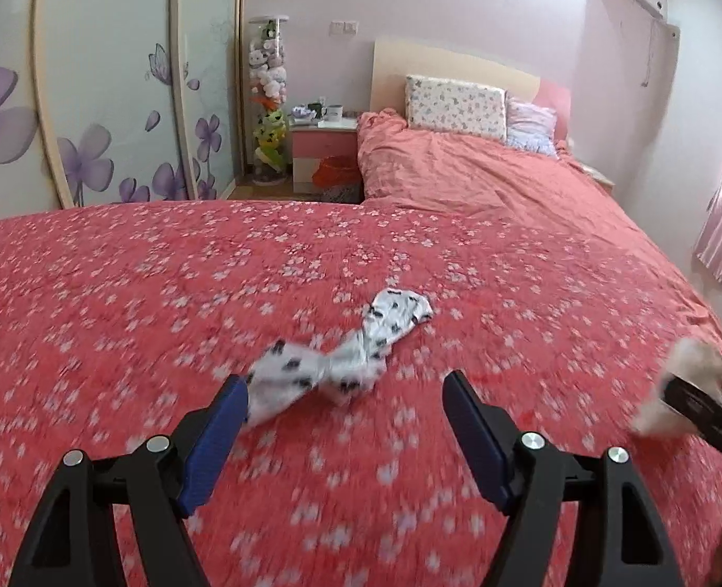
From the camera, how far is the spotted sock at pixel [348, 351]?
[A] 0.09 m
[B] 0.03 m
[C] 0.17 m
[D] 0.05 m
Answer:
[C] 0.17 m
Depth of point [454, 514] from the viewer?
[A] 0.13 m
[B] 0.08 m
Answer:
[A] 0.13 m
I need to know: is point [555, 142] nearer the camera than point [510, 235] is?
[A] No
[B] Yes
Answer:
[A] No
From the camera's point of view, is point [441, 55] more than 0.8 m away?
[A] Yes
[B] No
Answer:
[A] Yes
